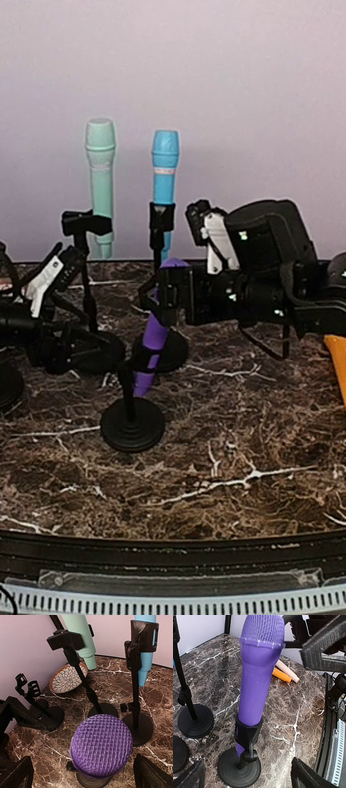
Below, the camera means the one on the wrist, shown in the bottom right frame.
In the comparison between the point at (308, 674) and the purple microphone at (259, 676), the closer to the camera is the purple microphone at (259, 676).
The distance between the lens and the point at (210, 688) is 42cm.
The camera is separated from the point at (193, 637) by 53cm.
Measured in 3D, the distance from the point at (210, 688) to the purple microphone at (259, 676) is 34cm.
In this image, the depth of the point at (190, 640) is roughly 53cm.
